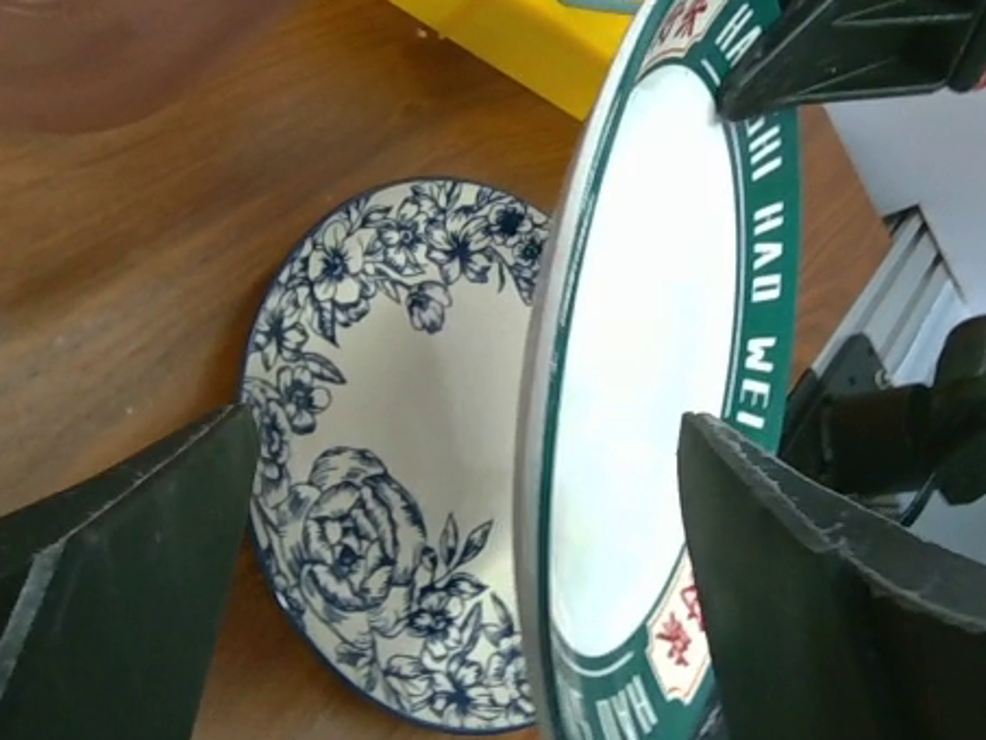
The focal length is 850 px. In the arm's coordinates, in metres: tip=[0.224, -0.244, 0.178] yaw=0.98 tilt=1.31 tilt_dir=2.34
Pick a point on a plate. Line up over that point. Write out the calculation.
Plate: at (381, 360)
Going straight down, the gripper lands at: (463, 430)
Offset right in the image ≈ 0.072 m (measured parallel to the ground, though from here the point appears left of the landing spot)
Offset up in the image ≈ 0.067 m
Image right, in the arm's axes = (cos(yaw), sin(yaw)) = (cos(0.98), sin(0.98)) = (0.557, 0.830)
Image up, in the arm's axes = (-sin(yaw), cos(yaw)) = (-0.830, 0.557)
Move = offset right · image right + offset up · image up = 0.072 · (0.557, 0.830) + 0.067 · (-0.830, 0.557) = (-0.016, 0.097) m
Target = tip + move = (0.224, -0.244) + (-0.016, 0.097) = (0.208, -0.147) m
Distance to move = √((-0.016)² + 0.097²) = 0.098 m
Already lined up (within 0.02 m)? 0.098 ≥ 0.02, so no
